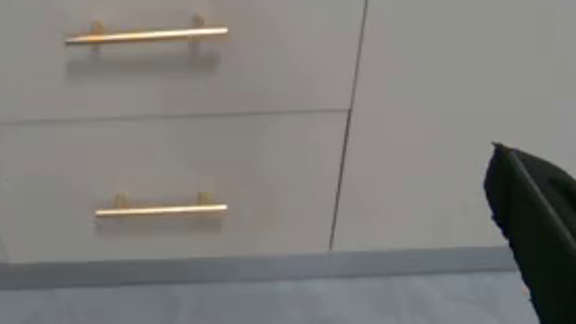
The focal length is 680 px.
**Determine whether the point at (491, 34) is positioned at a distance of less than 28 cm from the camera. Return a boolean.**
false

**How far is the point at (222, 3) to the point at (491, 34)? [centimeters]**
25.9 cm

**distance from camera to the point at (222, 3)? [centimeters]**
60.6 cm

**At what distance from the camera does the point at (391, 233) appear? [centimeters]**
85.7 cm

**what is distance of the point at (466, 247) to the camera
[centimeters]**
90.5 cm

